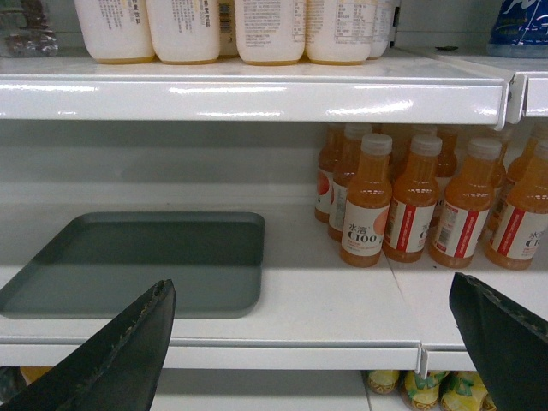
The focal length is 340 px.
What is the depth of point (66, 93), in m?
0.240
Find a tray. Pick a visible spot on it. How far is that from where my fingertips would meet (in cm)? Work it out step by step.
Where the fingertips would meet: at (312, 289), depth ≈ 10.1 cm
Tray: at (217, 261), depth ≈ 52.5 cm
Forward = object depth - fingertip depth = 52.5 - 10.1 = 42.4 cm
Right of the fingertips ≈ -10.6 cm
Down from the fingertips ≈ 5.3 cm
Total distance = sqrt(forward^2 + right^2 + down^2) = sqrt(42.4^2 + (-10.6)^2 + 5.3^2) = 44.0 cm
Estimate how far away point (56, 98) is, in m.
0.241
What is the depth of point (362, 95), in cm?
24.4
